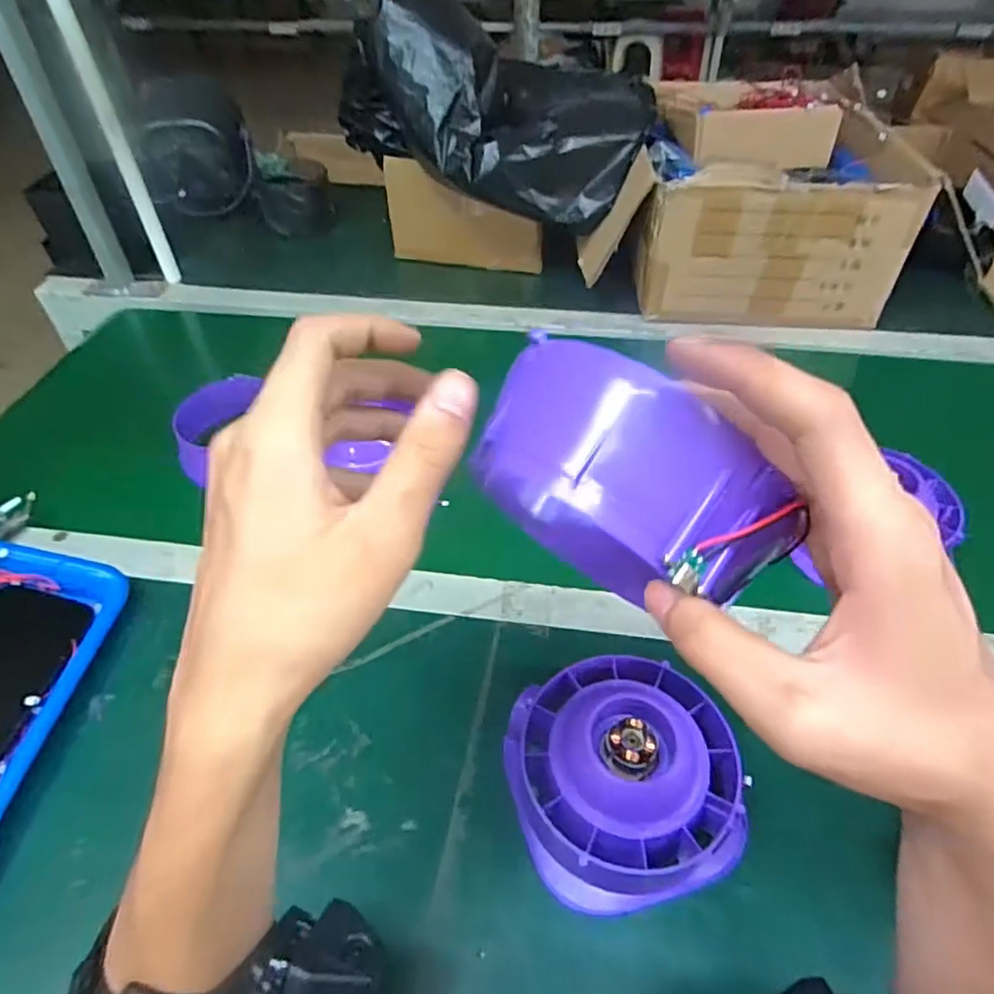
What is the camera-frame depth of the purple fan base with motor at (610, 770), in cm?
38.2
